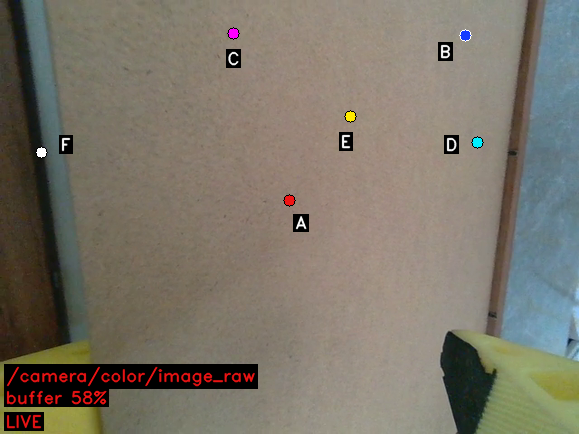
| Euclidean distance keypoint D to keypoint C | 0.213 metres |
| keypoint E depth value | 0.144 metres |
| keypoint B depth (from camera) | 0.211 metres |
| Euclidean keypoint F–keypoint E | 0.107 metres |
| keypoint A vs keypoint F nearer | keypoint F |
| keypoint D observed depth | 0.249 metres |
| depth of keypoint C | 0.098 metres |
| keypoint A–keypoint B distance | 0.171 metres |
